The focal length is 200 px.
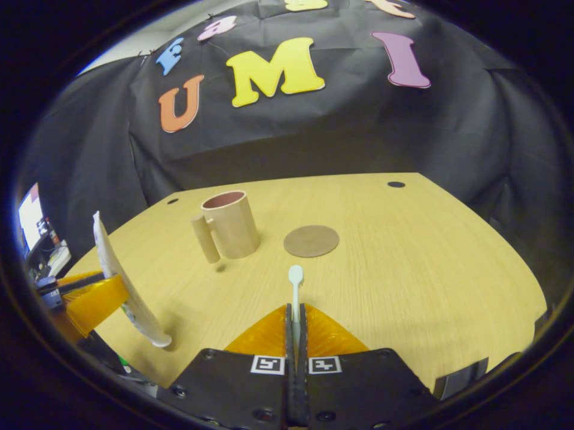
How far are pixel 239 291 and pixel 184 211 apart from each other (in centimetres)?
47.6

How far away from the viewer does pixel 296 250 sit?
0.277 metres

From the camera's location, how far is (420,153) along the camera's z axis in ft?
1.607

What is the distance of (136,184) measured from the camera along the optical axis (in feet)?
3.153

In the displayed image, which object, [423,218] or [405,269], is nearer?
[405,269]

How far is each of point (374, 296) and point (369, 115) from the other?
1.899 ft

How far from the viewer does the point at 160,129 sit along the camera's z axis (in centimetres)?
79.6

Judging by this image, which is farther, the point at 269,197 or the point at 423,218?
the point at 269,197

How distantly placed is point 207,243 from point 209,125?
68.9 centimetres

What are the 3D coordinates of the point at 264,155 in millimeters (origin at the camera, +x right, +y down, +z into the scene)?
(-84, -248, 675)

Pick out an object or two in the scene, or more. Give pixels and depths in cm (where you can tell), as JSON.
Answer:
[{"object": "wooden table", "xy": [423, 263], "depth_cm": 19.2}, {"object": "pale toothbrush", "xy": [295, 283]}, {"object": "cup", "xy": [229, 224], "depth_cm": 25.5}, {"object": "round brown coaster", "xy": [310, 240], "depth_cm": 29.5}]

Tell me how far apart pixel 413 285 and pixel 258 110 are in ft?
2.344

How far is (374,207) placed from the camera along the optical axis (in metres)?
0.368

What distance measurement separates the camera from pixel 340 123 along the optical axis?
53.5 centimetres

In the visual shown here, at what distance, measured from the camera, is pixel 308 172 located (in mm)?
662

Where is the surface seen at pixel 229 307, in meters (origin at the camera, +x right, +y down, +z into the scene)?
(-0.066, 0.117, 0.187)

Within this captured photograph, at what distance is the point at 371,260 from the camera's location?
0.737ft

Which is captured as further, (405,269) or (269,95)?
(269,95)
